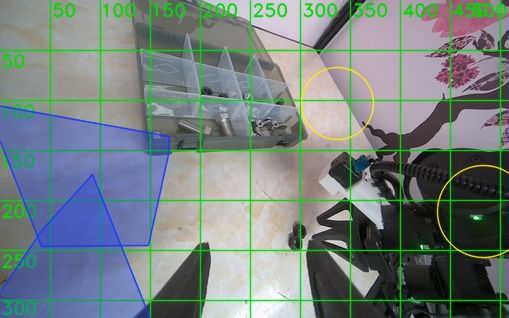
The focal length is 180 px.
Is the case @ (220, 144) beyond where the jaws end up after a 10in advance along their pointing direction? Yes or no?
No.
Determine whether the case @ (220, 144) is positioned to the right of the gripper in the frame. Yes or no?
No.
